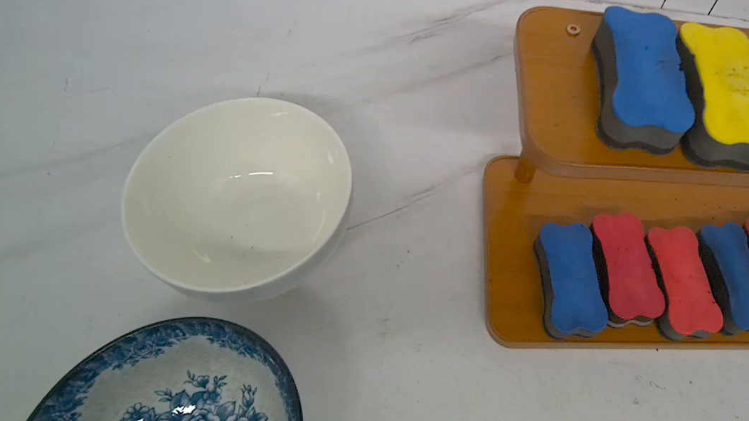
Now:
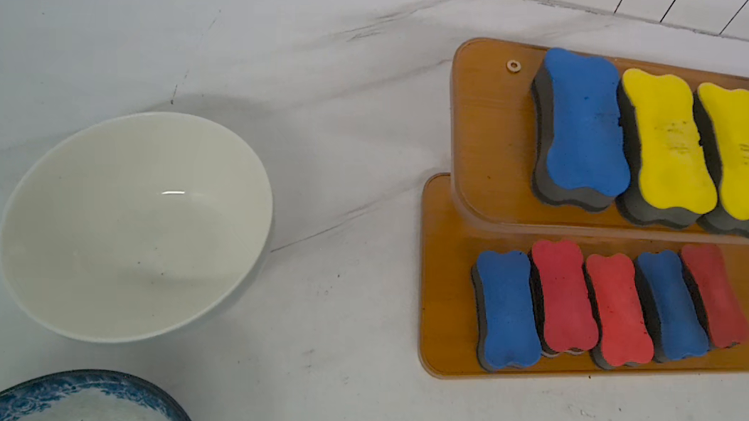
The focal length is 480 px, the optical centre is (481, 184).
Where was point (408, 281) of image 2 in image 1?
[473, 257]
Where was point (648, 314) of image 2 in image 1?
[715, 284]
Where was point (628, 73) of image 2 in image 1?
[686, 26]
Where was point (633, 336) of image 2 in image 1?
[701, 305]
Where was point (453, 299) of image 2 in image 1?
[518, 272]
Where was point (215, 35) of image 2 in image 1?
[291, 42]
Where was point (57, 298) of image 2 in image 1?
[168, 258]
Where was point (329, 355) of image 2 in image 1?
[402, 323]
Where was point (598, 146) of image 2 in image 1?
[661, 88]
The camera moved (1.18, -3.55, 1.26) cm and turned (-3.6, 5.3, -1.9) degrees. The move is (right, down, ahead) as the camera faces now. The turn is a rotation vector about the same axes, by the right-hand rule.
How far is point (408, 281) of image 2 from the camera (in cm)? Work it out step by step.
In image 1: (473, 257)
Lens distortion: small
With the camera's turn undone = (473, 257) rotated by (3.6, -5.3, 1.9) degrees = (427, 226)
Disparity in y = 226 - 281 = -55 px
Pixels from centre = 226 - 184 = 42 px
Depth = (focal length * move down - pixels from centre * move ahead) / disparity = (480 * (-3.55) - 42 * 1.26) / (-55) = (-1704 - 52.92) / (-55) = -1756.92 / (-55) = 31.9 cm
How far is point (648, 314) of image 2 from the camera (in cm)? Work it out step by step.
In image 1: (715, 284)
Lens distortion: small, but non-square pixels can throw off triangulation
Depth ≈ 32.8 cm
